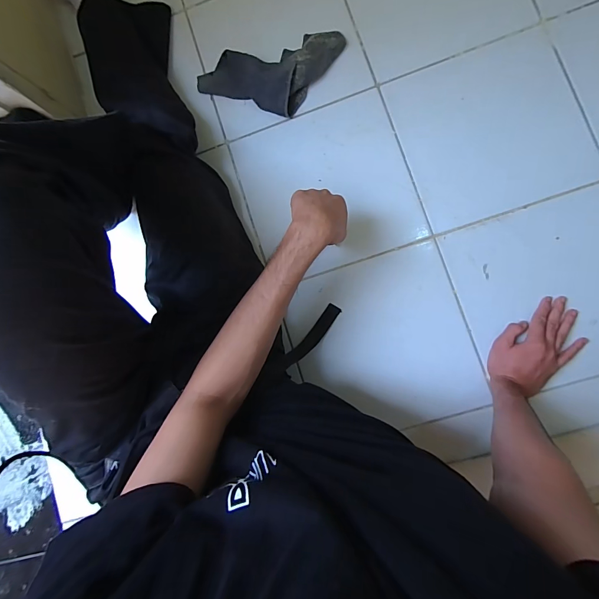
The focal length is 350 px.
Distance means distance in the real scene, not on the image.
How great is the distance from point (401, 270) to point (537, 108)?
35.5cm

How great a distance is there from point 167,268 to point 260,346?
233 mm

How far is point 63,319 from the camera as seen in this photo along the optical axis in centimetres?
29.3

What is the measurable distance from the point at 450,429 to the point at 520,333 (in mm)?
197

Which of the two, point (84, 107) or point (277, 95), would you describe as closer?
point (277, 95)

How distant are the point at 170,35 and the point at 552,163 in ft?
2.452

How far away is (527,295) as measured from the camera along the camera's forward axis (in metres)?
0.608

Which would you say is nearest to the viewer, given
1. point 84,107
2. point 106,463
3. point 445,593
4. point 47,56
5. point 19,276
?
point 445,593

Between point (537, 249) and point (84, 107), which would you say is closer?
point (537, 249)

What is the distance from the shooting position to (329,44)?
61.0cm

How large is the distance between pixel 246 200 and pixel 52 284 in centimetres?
42.7

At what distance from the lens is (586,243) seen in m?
0.592

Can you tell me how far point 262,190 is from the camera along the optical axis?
0.651 meters

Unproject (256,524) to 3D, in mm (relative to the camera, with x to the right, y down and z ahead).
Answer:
(-32, 161, 257)

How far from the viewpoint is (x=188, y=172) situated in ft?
1.818

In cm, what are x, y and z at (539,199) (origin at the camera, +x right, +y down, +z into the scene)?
(40.1, -17.0, 59.9)

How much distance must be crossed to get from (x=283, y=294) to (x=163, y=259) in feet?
0.803

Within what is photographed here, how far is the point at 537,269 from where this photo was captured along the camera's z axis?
1.982 ft

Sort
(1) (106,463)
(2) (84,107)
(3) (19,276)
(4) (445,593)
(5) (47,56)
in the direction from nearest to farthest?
(4) (445,593), (3) (19,276), (1) (106,463), (5) (47,56), (2) (84,107)

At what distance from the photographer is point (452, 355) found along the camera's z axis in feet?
2.038

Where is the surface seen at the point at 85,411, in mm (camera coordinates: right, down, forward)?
(-229, 119, 364)

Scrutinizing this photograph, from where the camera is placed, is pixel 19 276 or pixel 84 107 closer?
pixel 19 276

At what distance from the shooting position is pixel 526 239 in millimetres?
606
